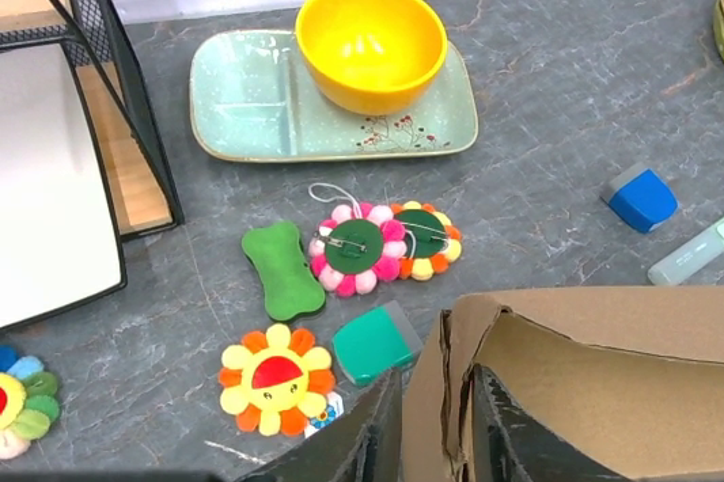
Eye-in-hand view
the highlighter @ (704, 247) depth along approach from the jaw tips (centimetres):
23.2
jaw tips to the yellow bowl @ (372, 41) forward along the gripper's pointing direction (centimetres):
35.8
end effector tip to the pale green tray @ (258, 107) distance (centimetres):
35.5
fingers closest to the paper box @ (693, 383) or the sunflower toy @ (29, 387):
paper box
